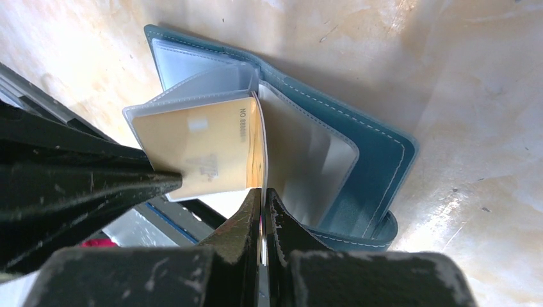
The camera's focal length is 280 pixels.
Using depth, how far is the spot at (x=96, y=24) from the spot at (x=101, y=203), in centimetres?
14.8 cm.
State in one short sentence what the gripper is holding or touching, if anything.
The gripper is touching a clear plastic sleeve with a tan card in it.
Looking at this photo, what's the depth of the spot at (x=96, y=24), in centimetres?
20.2 cm.
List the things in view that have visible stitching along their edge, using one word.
Wallet
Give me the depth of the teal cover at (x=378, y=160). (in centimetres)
11.9 cm.
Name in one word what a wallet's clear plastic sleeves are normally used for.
Storage
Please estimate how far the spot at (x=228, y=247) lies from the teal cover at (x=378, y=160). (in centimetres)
7.6 cm.
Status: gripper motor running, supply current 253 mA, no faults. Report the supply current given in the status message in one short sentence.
The supply current is 253 mA.
